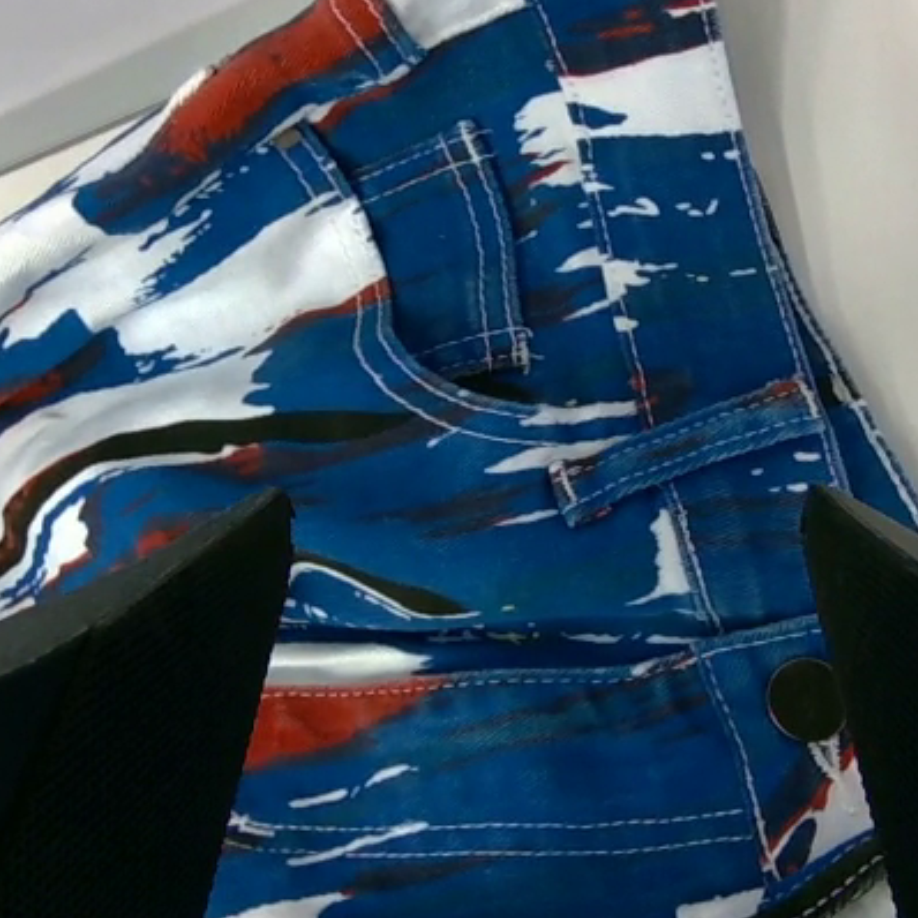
Operator: If you counted objects on each side of the photo's vertical midline, which side's count, left or right, would include the button seen at (808,700)?
Robot: Right.
Operator: If the button seen at (808,700) were moved farther out on its current side of the gripper, which way would it go in the image, left or right?
Robot: Right.
